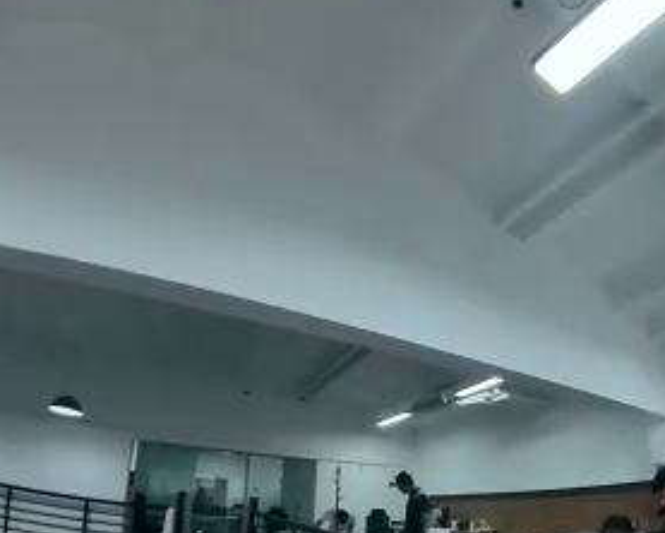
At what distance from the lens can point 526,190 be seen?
2.79 m

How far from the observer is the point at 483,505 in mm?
4911

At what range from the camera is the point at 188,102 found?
2.29 metres

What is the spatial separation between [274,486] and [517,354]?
539.6 cm

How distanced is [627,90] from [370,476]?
6684 millimetres

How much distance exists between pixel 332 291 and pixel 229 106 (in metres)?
1.39

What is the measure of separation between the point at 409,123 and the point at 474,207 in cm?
82.6

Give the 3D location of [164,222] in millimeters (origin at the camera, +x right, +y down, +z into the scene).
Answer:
(-806, -238, 1807)

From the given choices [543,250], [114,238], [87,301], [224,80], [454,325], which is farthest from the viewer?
[87,301]

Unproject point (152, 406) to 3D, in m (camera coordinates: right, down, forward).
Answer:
(-3.097, 2.147, 5.664)

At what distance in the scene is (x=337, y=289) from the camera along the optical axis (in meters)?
1.96

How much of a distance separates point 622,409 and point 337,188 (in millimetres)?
3338

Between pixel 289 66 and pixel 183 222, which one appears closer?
pixel 183 222

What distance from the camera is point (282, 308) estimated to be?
5.835 feet

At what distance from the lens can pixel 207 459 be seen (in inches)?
227.64

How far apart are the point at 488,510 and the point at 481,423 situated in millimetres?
1595

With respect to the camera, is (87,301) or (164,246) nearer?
(164,246)

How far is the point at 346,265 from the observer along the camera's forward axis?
207.3cm

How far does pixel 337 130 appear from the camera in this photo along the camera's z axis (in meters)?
2.64

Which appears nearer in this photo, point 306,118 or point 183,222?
point 183,222

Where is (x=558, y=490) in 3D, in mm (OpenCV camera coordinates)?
(3222, 3100, 3849)

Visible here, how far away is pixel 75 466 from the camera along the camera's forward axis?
16.471ft

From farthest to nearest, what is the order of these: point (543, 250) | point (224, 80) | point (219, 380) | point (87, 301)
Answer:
point (219, 380) > point (87, 301) > point (543, 250) > point (224, 80)
